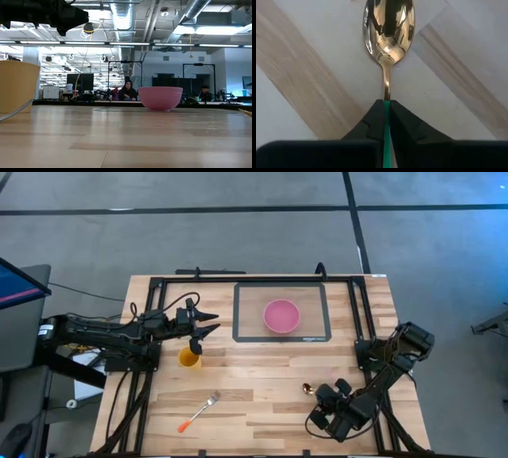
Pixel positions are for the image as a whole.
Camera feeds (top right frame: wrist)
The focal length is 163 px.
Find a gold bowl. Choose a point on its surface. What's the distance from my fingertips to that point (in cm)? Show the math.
Where the fingertips would meet: pixel (387, 107), depth ≈ 10.9 cm
Gold bowl: pixel (389, 23), depth ≈ 10.2 cm
Ahead = object depth − fingertip depth = 10.2 − 10.9 = -0.7 cm
Right of the fingertips ≈ 0.1 cm
Down from the fingertips ≈ -5.4 cm
Straight-line distance = √(ahead² + right² + down²) = √((-0.7)² + 0.1² + (-5.4)²) = 5.4 cm
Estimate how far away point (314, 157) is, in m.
0.037
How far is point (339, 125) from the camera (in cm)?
11.3
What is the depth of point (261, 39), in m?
0.118
